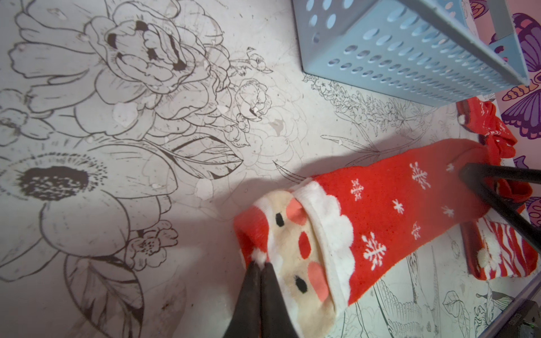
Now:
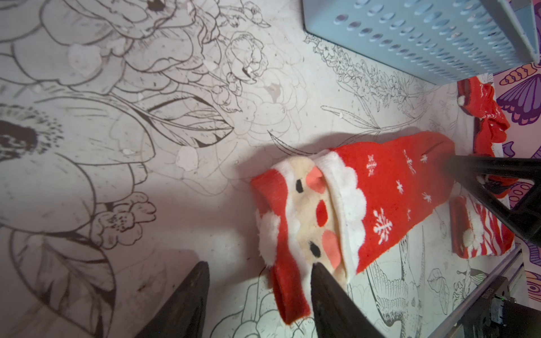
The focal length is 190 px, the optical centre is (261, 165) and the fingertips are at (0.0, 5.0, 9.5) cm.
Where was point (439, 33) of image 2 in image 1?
[425, 67]
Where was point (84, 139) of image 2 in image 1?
[122, 178]
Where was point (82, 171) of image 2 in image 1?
[120, 204]
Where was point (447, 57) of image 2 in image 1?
[438, 84]
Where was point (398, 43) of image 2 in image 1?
[388, 76]
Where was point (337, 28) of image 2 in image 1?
[332, 68]
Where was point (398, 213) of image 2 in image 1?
[394, 235]
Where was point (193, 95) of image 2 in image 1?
[209, 135]
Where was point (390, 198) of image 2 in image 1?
[384, 220]
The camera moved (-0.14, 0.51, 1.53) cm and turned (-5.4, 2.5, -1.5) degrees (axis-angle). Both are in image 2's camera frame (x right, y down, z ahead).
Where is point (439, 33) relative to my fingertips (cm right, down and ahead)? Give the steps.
Same point in image 1: (425, 67)
Lens distortion: small
With the camera's turn undone = (425, 67) rotated by (5.4, -2.5, 1.5) degrees = (422, 52)
Shift in y = 52 − 33 = 19 px
Pixels from centre = 52 − 165 = -113 px
Depth = (focal length × move down − pixels from centre × move ahead) / shift = (190 × 0.51 − (-113) × 1.53) / 19 = (96.9 − (-172.89)) / 19 = 269.79 / 19 = 14.2 cm
Right of the camera ≈ 13.4 cm
Down from the camera ≈ -9.3 cm
Offset = (right, down, depth) − fingertips = (13.4, -9.3, 14.2) − (0.0, 5.0, 9.5) = (13.4, -14.3, 4.7) cm
Between the fingers? no
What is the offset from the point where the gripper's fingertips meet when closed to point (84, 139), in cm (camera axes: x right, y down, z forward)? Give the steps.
Same point in image 1: (122, 178)
Lens distortion: small
With the camera's turn undone = (122, 178) rotated by (5.4, -2.5, 1.5) degrees = (109, 156)
Shift in x = 109 − 84 = 25 px
Pixels from centre = 109 − 261 = -152 px
Depth = (focal length × move right − pixels from centre × move ahead) / shift = (190 × (-0.14) − (-152) × 1.53) / 25 = (-26.6 − (-232.56)) / 25 = 205.96 / 25 = 8.2 cm
Right of the camera = (x − centre x) × depth / focal length = (84 − 261) × 8.2 / 190 = -7.6 cm
Down from the camera = (y − centre y) × depth / focal length = (139 − 165) × 8.2 / 190 = -1.1 cm
Offset = (right, down, depth) − fingertips = (-7.6, -1.1, 8.2) − (0.0, 5.0, 9.5) = (-7.6, -6.1, -1.3) cm
Between the fingers? no
